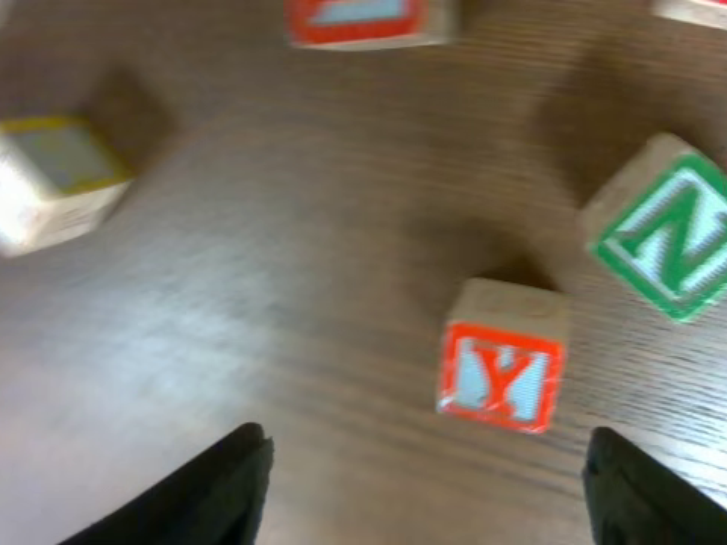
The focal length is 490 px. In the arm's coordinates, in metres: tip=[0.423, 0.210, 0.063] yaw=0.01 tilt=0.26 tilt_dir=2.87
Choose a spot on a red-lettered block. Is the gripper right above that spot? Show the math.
Red-lettered block: at (505, 350)
Spot straight below the gripper: (460, 353)
Offset right in the picture ≈ 0.012 m
Offset up in the picture ≈ 0.003 m
Picture right, in the arm's axes = (cos(yaw), sin(yaw)) = (cos(0.01), sin(0.01)) = (1.000, 0.010)
Picture up, in the arm's axes = (-sin(yaw), cos(yaw)) = (-0.010, 1.000)
Move = offset right × picture right + offset up × picture up = 0.012 × (1.000, 0.010) + 0.003 × (-0.010, 1.000) = (0.012, 0.003) m
Goal = tip + move = (0.423, 0.210) + (0.012, 0.003) = (0.435, 0.213) m
Length of the move = √(0.012² + 0.003²) = 0.012 m
Lined up (within 0.02 m)? 0.012 < 0.02, so yes
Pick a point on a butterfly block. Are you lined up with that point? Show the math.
Butterfly block: at (343, 24)
Spot straight below the gripper: (460, 353)
Offset right in the picture ≈ -0.027 m
Offset up in the picture ≈ 0.078 m
Picture right, in the arm's axes = (cos(yaw), sin(yaw)) = (cos(0.01), sin(0.01)) = (1.000, 0.010)
Picture up, in the arm's axes = (-sin(yaw), cos(yaw)) = (-0.010, 1.000)
Move = offset right × picture right + offset up × picture up = -0.027 × (1.000, 0.010) + 0.078 × (-0.010, 1.000) = (-0.028, 0.078) m
Goal = tip + move = (0.423, 0.210) + (-0.028, 0.078) = (0.395, 0.288) m
Length of the move = √((-0.028)² + 0.078²) = 0.083 m
Lined up (within 0.02 m)? 0.083 ≥ 0.02, so no
